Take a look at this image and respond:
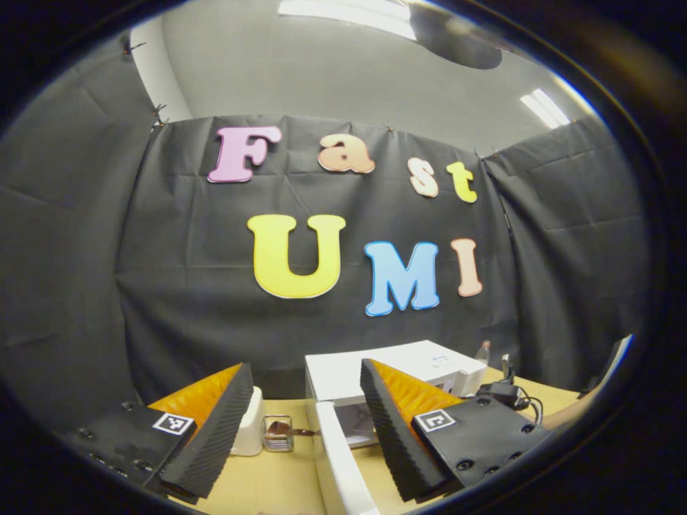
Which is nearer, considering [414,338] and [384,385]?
[384,385]

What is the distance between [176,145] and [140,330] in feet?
2.862

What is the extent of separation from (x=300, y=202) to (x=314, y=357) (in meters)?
0.615

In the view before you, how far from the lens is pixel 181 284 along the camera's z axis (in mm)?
611

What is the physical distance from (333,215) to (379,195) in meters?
0.237

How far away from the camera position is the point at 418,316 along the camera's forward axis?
2.952 ft

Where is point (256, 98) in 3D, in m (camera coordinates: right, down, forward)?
(-0.744, -1.797, 1.605)

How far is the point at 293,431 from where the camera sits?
0.358m

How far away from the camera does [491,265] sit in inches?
41.94

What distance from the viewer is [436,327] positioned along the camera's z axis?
923mm

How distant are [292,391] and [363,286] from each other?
521 millimetres

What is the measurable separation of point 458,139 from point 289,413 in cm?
279.8

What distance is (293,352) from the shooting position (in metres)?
0.712

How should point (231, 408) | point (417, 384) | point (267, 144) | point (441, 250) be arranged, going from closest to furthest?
1. point (231, 408)
2. point (417, 384)
3. point (267, 144)
4. point (441, 250)

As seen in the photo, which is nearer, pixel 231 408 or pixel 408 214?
pixel 231 408

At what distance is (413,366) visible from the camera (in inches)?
20.10

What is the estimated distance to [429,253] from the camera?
953 mm

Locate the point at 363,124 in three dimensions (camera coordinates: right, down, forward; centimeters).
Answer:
(13.4, -76.4, 98.8)

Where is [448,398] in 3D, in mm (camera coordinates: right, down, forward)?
(58, 78, 86)

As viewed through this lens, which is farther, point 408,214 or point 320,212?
point 408,214

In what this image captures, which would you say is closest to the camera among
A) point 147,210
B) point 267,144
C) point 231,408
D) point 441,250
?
point 231,408

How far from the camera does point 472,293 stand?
39.37 inches

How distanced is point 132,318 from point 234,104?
2.340 meters
